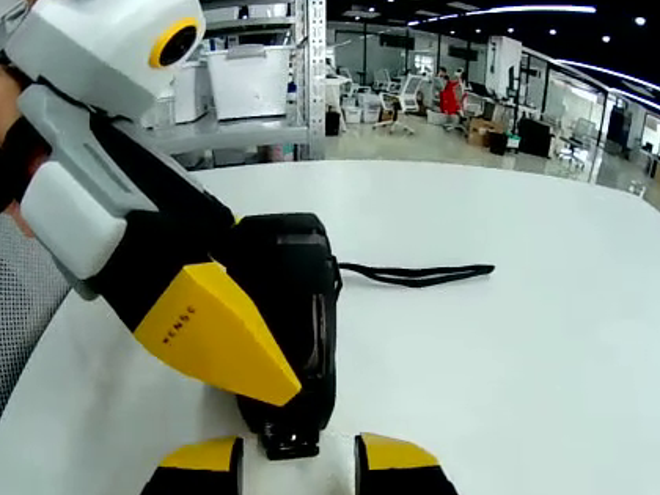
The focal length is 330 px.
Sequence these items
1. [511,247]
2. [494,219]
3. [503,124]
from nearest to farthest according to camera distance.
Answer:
[511,247]
[494,219]
[503,124]

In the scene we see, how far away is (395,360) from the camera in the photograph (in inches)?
7.25

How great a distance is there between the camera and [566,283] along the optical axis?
257mm

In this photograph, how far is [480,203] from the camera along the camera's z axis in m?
0.402

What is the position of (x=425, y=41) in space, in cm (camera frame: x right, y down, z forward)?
(180.8, -382.2, 511.2)

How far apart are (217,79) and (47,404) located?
3.604ft

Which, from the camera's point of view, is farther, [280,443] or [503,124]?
[503,124]

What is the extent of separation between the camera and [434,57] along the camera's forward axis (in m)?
5.205

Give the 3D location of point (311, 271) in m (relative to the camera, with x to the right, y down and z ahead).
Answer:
(-0.007, 0.009, 0.124)

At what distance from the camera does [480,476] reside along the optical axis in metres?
0.119

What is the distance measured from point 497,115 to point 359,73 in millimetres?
2509

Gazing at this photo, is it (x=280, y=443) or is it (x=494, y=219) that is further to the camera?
(x=494, y=219)

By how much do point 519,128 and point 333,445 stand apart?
5.142 meters

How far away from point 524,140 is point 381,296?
504.0 cm

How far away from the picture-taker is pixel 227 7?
114.9 cm

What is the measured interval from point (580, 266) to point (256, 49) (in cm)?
106.6

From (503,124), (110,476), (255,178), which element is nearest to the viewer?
(110,476)

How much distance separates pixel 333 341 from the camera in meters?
0.128

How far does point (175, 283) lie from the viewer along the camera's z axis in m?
0.071

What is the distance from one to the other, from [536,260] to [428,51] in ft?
20.737

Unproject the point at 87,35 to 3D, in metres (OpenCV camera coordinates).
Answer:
(-0.076, -0.073, 0.070)

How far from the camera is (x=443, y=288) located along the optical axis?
0.804 ft

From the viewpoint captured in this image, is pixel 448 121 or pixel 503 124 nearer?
pixel 503 124
